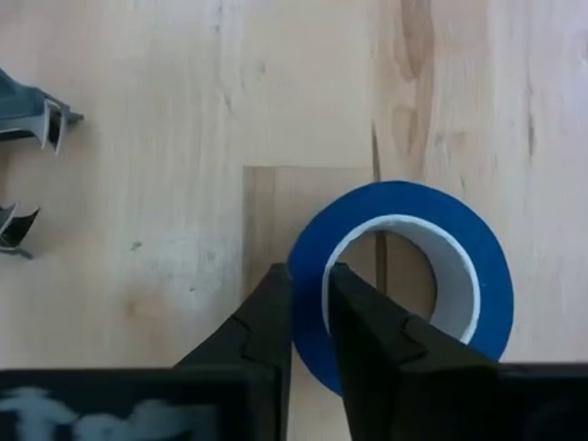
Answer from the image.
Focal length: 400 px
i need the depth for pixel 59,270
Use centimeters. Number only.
12.4
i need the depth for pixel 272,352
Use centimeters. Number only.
6.2
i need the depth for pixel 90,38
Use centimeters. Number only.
13.3
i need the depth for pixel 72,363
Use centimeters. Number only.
12.1
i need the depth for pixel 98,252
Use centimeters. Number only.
12.5
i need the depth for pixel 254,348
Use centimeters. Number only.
6.3
